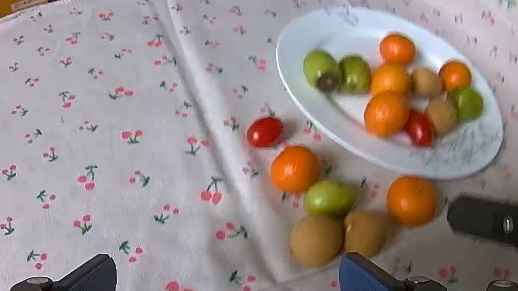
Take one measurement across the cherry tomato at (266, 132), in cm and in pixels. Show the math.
Physical span ≈ 2.5 cm
Endpoints: (246, 132), (284, 132)
Span in pixels = 284 - 246 = 38 px
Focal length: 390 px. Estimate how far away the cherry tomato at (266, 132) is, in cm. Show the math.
Distance from the camera = focal length · physical span / span in pixels = 390 · 2.5 / 38 = 25.7 cm
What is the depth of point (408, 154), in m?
0.247
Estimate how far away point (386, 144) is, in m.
0.252
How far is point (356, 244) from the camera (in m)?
0.196
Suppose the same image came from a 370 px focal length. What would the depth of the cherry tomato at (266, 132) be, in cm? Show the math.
Distance from the camera = focal length · physical span / span in pixels = 370 · 2.5 / 38 = 24.3 cm
